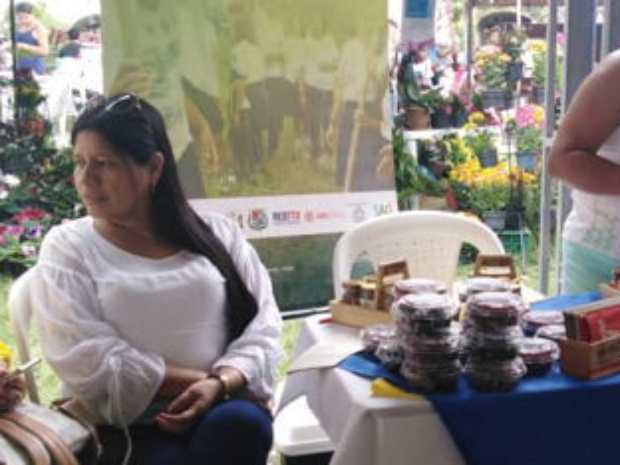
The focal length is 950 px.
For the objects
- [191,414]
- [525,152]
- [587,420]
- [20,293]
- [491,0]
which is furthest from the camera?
[491,0]

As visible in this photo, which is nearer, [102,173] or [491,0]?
[102,173]

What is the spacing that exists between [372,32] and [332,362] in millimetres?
1484

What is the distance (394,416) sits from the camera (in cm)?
143

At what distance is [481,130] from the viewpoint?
23.0ft

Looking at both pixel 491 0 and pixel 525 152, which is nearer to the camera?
pixel 525 152

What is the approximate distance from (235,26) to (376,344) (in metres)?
1.33

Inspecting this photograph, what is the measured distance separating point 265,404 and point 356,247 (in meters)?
0.56

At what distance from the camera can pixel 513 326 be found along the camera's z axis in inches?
57.8

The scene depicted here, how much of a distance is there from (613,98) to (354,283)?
786mm

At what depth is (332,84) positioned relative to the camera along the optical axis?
2901 mm

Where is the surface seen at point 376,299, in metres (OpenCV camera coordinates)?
(0.14, 0.13, 1.93)

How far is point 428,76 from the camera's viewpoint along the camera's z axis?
8263mm

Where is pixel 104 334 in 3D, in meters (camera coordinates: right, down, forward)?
(-0.40, 0.20, 1.94)

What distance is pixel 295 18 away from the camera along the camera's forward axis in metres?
2.80

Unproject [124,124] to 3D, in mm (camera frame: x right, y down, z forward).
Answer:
(-363, -214, 1986)

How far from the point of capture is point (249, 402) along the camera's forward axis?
195 cm

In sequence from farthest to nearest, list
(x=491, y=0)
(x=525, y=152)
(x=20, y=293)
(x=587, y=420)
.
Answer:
1. (x=491, y=0)
2. (x=525, y=152)
3. (x=20, y=293)
4. (x=587, y=420)

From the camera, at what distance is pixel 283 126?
2.87m

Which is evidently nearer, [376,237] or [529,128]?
[376,237]

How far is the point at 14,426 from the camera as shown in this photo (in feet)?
5.64

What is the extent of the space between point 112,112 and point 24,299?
545 mm

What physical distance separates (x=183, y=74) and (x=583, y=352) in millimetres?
1564
